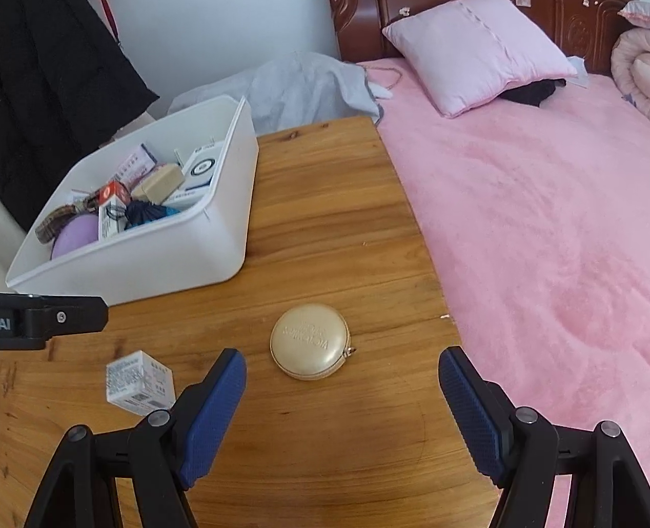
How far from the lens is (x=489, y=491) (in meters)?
0.128

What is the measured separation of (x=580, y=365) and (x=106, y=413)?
0.472m

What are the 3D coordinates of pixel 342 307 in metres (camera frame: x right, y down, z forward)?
(0.012, 0.032, 0.228)

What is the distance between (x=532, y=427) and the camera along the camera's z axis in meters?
0.062

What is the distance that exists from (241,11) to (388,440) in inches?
42.79

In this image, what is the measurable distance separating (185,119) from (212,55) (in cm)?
69.1

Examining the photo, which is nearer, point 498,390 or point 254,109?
point 498,390

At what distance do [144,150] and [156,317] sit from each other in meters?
0.256

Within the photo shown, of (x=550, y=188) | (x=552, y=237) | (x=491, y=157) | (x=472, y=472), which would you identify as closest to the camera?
(x=472, y=472)

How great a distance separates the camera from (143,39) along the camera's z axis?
0.712m

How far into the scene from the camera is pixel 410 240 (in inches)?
10.02

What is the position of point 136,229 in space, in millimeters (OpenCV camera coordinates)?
(-136, -24, 197)

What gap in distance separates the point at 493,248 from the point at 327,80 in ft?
1.552

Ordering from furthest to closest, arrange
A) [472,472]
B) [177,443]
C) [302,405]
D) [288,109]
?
1. [288,109]
2. [302,405]
3. [472,472]
4. [177,443]

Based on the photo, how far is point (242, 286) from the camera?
0.849 feet

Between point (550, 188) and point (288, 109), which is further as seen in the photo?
point (288, 109)

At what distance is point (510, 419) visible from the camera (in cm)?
6.8

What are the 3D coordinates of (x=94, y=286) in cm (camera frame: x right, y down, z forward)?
(-22.0, 2.1, 24.1)

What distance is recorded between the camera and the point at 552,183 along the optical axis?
40.5cm

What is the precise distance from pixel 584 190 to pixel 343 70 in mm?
538

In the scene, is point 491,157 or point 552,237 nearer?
point 552,237

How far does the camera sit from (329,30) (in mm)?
796

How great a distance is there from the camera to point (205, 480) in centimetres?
16.4
